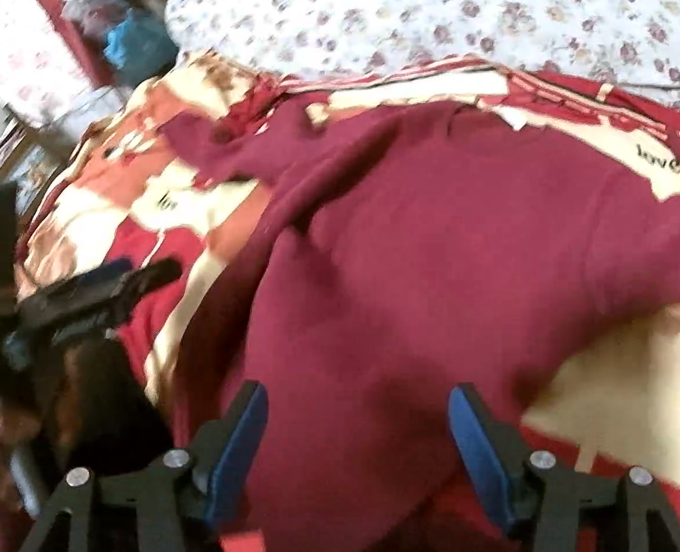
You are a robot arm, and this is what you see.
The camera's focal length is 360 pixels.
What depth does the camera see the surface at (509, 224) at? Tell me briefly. It's 0.238 meters away.
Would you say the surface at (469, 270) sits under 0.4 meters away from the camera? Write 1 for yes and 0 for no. 1
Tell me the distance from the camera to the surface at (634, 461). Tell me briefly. About 0.126 meters.
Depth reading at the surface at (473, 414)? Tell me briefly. It's roughly 0.090 meters from the lens.
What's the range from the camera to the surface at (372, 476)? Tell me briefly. I'd say 0.167 meters.
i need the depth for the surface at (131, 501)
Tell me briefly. Estimated at 0.060 meters.
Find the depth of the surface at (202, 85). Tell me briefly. Approximately 0.596 meters.
